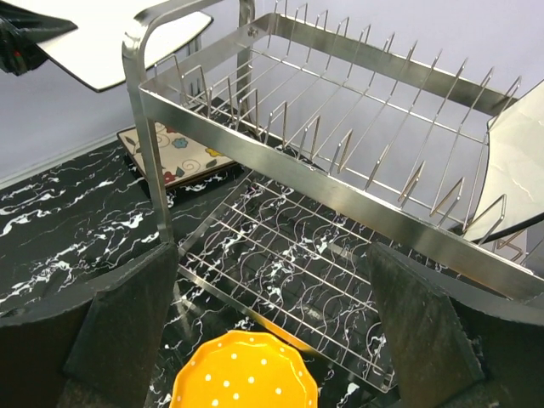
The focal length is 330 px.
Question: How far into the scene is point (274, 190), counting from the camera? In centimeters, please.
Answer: It's roughly 74.1 centimeters from the lens.

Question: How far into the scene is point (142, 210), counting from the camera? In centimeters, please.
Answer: It's roughly 66.5 centimeters from the lens.

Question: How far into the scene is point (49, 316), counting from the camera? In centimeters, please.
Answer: It's roughly 7.1 centimeters from the lens.

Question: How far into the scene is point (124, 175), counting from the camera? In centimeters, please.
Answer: It's roughly 71.8 centimeters from the lens.

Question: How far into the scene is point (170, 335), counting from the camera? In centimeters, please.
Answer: It's roughly 51.6 centimeters from the lens.

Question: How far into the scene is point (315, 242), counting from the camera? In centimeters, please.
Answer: It's roughly 66.4 centimeters from the lens.

